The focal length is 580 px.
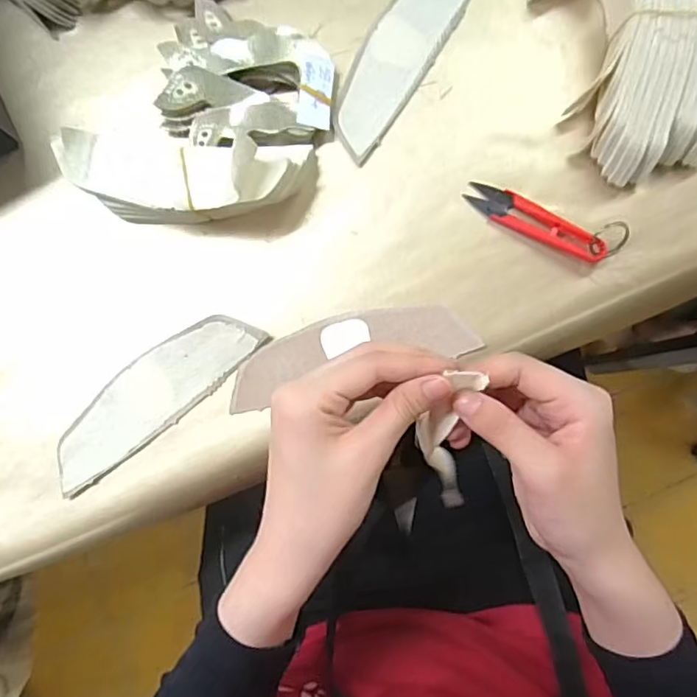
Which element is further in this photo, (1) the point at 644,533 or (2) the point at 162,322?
(1) the point at 644,533

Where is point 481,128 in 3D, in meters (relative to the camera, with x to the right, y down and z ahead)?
(0.097, -0.161, 0.420)

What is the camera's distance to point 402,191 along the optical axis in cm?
41.6

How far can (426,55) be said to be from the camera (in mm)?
421

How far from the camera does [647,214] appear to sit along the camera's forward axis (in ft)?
1.334

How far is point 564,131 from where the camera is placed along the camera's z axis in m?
0.418

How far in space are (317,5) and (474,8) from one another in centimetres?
11.6

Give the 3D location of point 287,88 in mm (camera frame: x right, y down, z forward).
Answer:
(-44, -190, 419)

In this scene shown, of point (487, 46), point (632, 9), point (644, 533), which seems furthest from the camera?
point (644, 533)

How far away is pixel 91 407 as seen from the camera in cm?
41.4

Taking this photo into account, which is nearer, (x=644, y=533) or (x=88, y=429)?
(x=88, y=429)

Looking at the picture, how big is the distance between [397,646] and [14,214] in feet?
1.394

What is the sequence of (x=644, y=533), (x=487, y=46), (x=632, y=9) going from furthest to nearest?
(x=644, y=533)
(x=487, y=46)
(x=632, y=9)

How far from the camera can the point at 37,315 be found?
0.426 metres

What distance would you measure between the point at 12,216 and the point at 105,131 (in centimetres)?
9.8

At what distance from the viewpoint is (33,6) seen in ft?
1.355

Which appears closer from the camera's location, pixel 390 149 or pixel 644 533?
pixel 390 149

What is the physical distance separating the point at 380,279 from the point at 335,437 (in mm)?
170

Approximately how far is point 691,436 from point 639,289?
78.6cm

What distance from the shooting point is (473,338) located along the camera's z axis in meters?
0.405

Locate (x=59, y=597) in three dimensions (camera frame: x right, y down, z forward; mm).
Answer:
(-585, 503, 1164)

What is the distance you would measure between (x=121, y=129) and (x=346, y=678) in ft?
1.363

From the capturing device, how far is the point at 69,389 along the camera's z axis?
0.419 m
